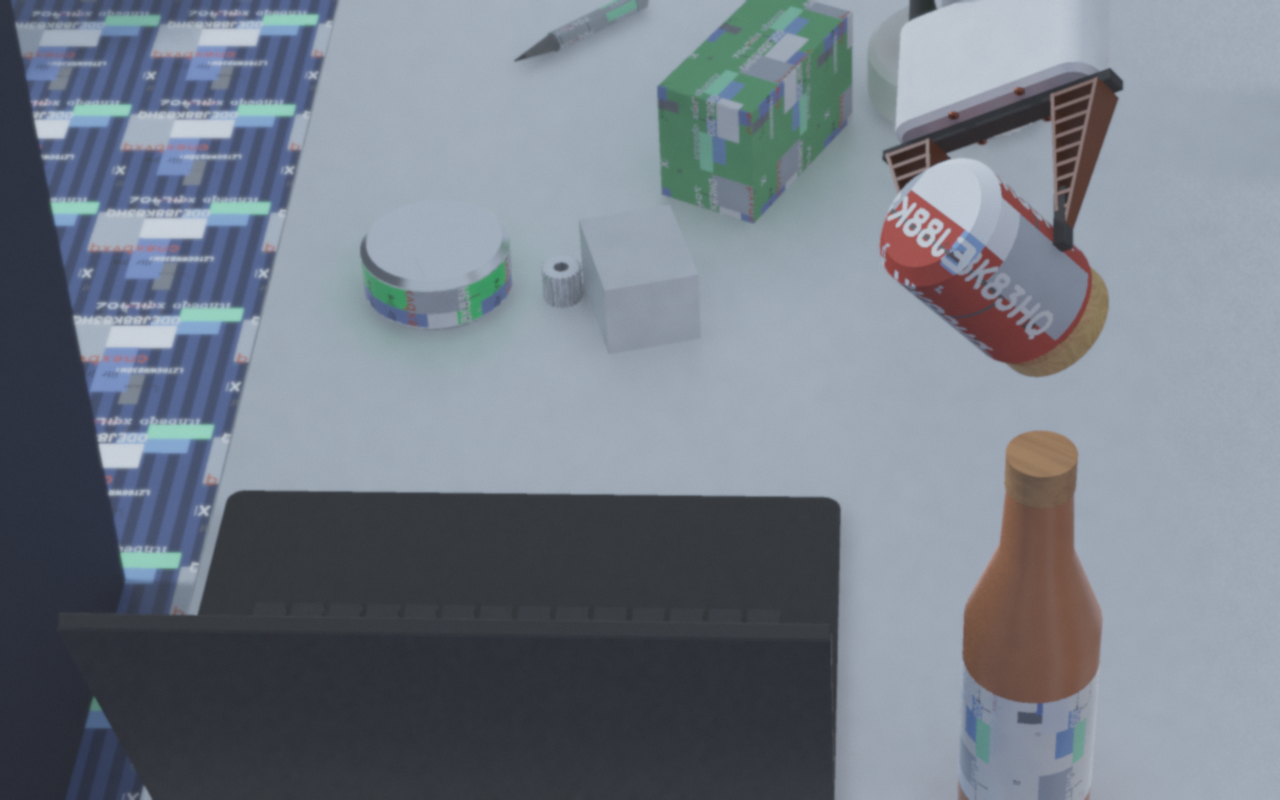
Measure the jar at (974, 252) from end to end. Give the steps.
Real size: about 10.8 cm
Edge pixels: (903, 189), (1086, 352)
Size in the image = sqrt((1086 - 903)^2 + (352 - 189)^2) = 245 px
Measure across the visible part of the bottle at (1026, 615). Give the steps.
Real size: about 5.9 cm
Edge pixels: (964, 613), (1102, 618)
Size in the image = sqrt((1102 - 964)^2 + (618 - 613)^2) = 138 px
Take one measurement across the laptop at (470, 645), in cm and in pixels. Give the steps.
Real size: about 32.4 cm
Edge pixels: (65, 645), (837, 645)
Size in the image = 837 - 65 = 772 px
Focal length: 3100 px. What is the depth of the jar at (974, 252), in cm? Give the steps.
Depth = focal length * real size / size in the image = 3100 * 10.8 / 245 = 136.7 cm
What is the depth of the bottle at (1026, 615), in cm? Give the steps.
Depth = focal length * real size / size in the image = 3100 * 5.9 / 138 = 132.5 cm
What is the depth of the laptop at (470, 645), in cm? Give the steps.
Depth = focal length * real size / size in the image = 3100 * 32.4 / 772 = 130.1 cm
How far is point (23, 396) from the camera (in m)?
2.36
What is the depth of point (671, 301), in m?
1.71
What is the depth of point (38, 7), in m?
3.42
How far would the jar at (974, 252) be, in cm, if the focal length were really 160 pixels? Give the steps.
Depth = focal length * real size / size in the image = 160 * 10.8 / 245 = 7.1 cm
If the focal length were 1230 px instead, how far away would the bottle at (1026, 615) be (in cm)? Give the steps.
Depth = focal length * real size / size in the image = 1230 * 5.9 / 138 = 52.6 cm
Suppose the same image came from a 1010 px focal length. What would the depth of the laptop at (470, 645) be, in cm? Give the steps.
Depth = focal length * real size / size in the image = 1010 * 32.4 / 772 = 42.4 cm
